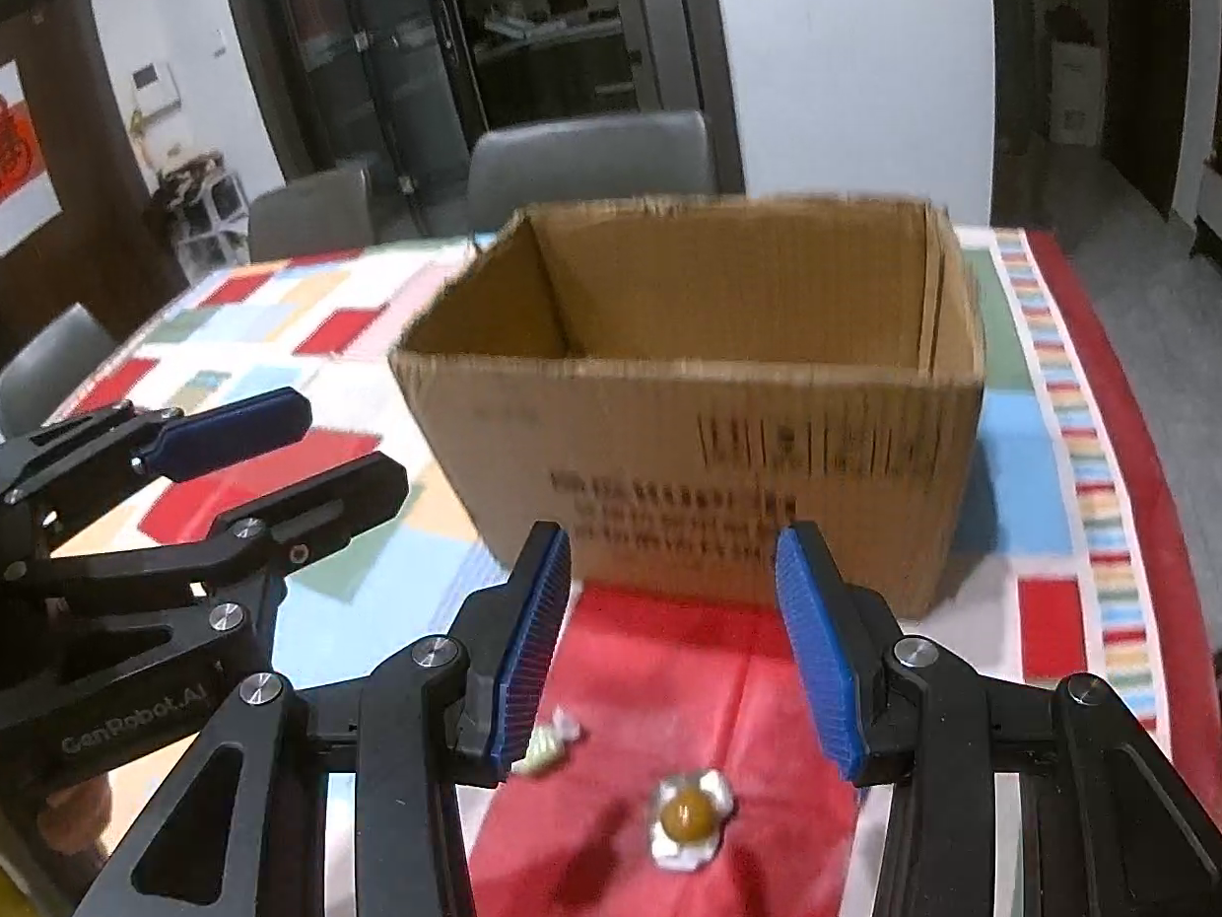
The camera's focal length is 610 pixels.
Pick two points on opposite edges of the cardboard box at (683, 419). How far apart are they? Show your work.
Physical span ≈ 20.1 cm
Edges: (670, 592), (701, 200)
Span in pixels = sqrt((701 - 670)^2 + (592 - 200)^2) = 393 px
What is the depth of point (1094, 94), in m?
2.444
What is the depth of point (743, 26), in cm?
116.7
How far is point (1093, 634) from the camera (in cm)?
22.6
